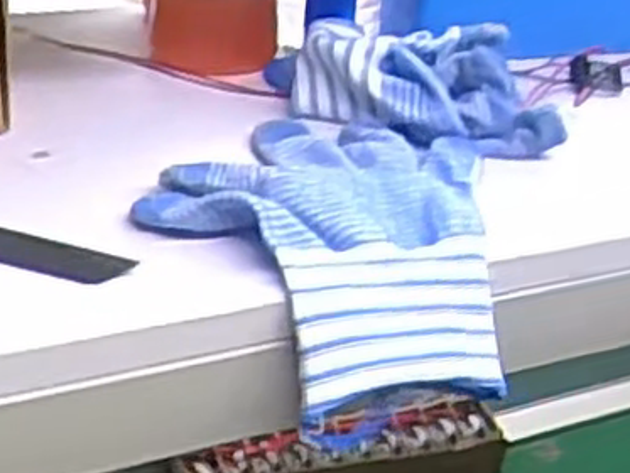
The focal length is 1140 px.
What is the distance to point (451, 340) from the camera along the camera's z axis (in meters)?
0.41

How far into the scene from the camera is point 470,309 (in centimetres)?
41.7

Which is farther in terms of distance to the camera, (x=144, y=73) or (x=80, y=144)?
(x=144, y=73)

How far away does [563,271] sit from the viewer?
1.510ft

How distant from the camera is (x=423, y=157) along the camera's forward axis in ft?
1.59

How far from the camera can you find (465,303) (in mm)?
415

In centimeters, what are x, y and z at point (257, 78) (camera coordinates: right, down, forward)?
(-3.0, -8.2, 59.6)

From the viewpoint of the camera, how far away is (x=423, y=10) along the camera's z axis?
61.8cm

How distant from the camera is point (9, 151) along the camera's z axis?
1.594 feet

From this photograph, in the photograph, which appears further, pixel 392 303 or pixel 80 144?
pixel 80 144

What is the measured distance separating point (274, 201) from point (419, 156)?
86 mm

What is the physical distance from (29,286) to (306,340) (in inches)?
3.75

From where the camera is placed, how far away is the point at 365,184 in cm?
45.8

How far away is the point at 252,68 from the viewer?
60.1cm

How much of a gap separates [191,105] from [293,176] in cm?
11.8

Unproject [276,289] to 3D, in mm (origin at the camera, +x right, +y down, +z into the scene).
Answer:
(-13, 18, 396)

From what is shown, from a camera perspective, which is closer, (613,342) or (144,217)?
(144,217)

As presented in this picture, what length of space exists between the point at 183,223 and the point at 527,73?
27.2 centimetres

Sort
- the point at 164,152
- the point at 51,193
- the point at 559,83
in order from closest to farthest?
1. the point at 51,193
2. the point at 164,152
3. the point at 559,83

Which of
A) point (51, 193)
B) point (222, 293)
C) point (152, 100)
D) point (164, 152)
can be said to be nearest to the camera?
point (222, 293)

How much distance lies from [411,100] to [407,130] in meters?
0.01

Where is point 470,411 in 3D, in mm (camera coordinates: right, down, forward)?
(148, 166, 1083)

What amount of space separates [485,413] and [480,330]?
0.69 metres
